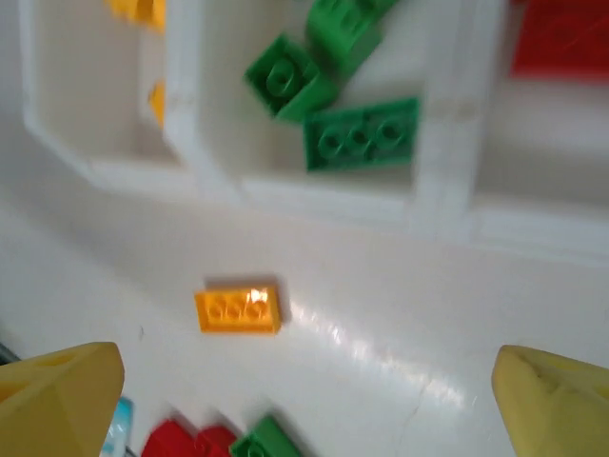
Operator: If a flash went off at the camera, which object would its light reach first, the glossy red brick near <563, 45> or the orange lego near <229, 309>?
a) the orange lego b) the glossy red brick
Robot: b) the glossy red brick
Operator: Suppose someone nudged the glossy red brick near <563, 45> closer to the gripper. In the camera's view, would it shift right or left?
a) right b) left
Robot: b) left
Operator: If a curtain were drawn across the photo starting from the left edge, would the glossy red brick near <563, 45> be hidden before the centre is?
a) no b) yes
Robot: a) no
Operator: If horizontal pixel positions are counted from the image's left edge, is the orange lego near <229, 309>'s value larger or smaller than the gripper's?
a) smaller b) larger
Robot: a) smaller
Operator: Which of the orange lego near <229, 309> or the glossy red brick near <563, 45> could the wrist camera touch with a shorter straight move?
a) the orange lego b) the glossy red brick
Robot: b) the glossy red brick
Operator: For someone facing the camera, would it be right to tell them the green brick near <375, 135> is on their right compared to the orange lego near <229, 309>?
a) no b) yes
Robot: a) no
